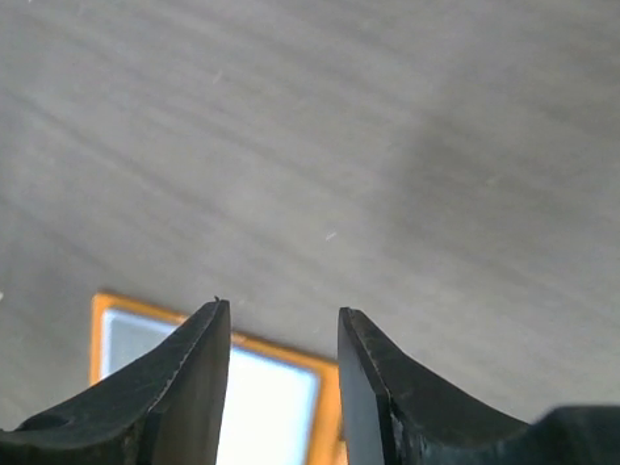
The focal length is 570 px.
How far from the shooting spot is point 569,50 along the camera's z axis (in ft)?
0.735

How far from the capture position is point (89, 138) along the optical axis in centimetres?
31.6

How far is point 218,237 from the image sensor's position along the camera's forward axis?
0.969 ft

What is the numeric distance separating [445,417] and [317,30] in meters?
0.216

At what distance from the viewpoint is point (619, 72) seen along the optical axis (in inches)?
8.63

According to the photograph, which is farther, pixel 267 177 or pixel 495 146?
pixel 267 177

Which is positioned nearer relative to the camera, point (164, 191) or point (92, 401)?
point (92, 401)

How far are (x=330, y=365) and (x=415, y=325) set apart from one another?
4.8 cm

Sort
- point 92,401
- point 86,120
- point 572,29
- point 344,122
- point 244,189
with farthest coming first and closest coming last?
point 86,120
point 244,189
point 344,122
point 572,29
point 92,401

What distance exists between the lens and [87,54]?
307 millimetres

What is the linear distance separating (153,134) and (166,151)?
0.038 feet

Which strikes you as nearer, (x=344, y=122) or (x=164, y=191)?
(x=344, y=122)

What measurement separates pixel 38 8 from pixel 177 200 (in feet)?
0.445

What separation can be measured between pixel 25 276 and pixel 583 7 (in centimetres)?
33.3

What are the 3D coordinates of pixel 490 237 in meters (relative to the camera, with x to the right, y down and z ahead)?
(0.077, 0.002, 0.246)

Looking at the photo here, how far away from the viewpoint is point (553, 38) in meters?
0.225

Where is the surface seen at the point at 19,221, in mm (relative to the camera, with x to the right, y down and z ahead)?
(-181, -7, 346)

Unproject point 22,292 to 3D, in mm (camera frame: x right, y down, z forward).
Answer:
(-184, 38, 355)

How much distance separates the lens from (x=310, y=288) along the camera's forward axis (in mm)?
280

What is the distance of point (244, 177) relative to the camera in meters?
0.284

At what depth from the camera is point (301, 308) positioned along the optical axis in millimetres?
284

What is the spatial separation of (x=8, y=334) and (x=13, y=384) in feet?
0.118

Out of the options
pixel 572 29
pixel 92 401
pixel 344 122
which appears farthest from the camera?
pixel 344 122
